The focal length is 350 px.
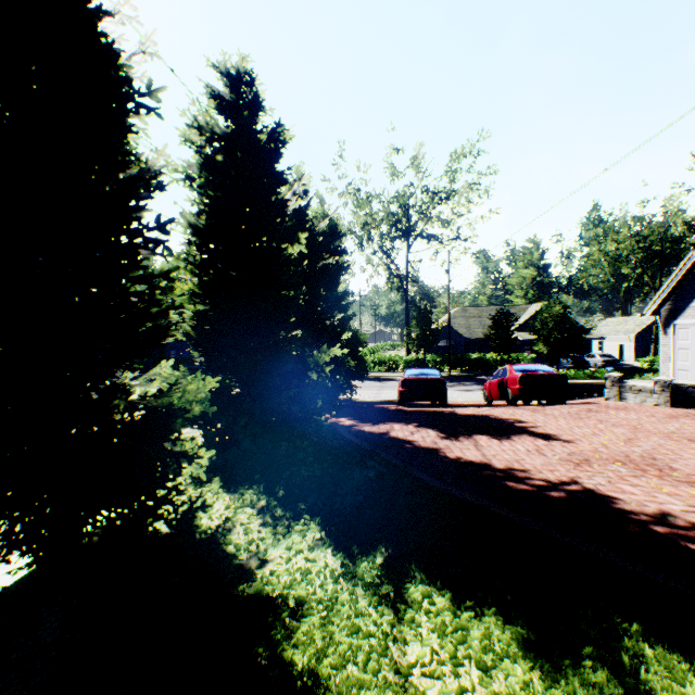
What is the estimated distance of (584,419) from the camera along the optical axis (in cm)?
950

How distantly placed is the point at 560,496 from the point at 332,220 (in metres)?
18.8

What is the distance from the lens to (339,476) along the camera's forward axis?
6.02m

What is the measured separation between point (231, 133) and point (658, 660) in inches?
463

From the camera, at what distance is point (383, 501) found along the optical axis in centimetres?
542

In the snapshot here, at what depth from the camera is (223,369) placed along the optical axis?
10.0m

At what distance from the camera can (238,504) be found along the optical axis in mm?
5996

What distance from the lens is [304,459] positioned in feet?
22.4

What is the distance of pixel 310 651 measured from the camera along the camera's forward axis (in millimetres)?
3189

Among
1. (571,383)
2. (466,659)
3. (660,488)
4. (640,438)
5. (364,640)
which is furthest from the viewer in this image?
(571,383)

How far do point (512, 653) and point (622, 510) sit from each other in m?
3.04

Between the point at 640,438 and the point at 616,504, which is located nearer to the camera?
the point at 616,504

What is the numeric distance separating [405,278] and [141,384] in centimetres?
3543

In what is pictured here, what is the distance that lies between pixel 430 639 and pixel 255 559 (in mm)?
2495

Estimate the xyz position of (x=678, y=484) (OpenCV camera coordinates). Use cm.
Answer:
(522, 217, 548)

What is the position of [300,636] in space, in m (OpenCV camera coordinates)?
(-0.46, 2.81, 3.37)

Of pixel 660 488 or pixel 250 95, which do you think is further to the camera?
pixel 250 95

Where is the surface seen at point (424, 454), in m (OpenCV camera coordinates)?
(1.57, 2.19, 7.11)

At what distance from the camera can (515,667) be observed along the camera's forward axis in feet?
9.14

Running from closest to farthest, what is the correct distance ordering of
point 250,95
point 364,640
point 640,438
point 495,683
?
point 495,683 < point 364,640 < point 640,438 < point 250,95

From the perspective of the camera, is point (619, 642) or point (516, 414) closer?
point (619, 642)

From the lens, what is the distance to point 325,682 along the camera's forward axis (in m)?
2.95

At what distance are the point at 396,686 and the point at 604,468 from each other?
5357mm
